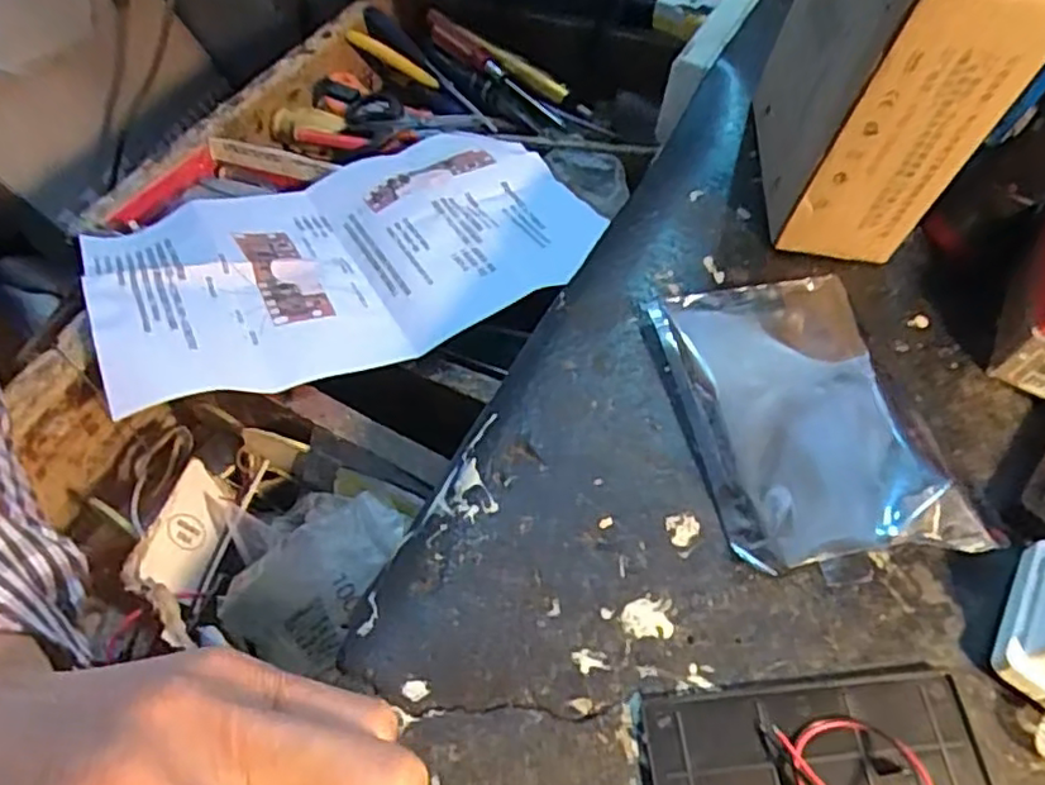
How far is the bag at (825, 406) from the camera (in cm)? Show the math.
Edges: (644, 309), (1006, 542)
Real size: about 17.0 cm
Apparent size = sqrt((1006 - 644)^2 + (542 - 309)^2) = 431 px
Focal length: about 760 px
Distance from the camera = focal length * real size / apparent size = 760 * 17.0 / 431 = 30.0 cm
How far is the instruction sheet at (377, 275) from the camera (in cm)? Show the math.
Edges: (97, 359), (609, 218)
Real size: about 32.1 cm
Apparent size = sqrt((609 - 97)^2 + (359 - 218)^2) = 531 px
Distance from the camera = focal length * real size / apparent size = 760 * 32.1 / 531 = 45.9 cm
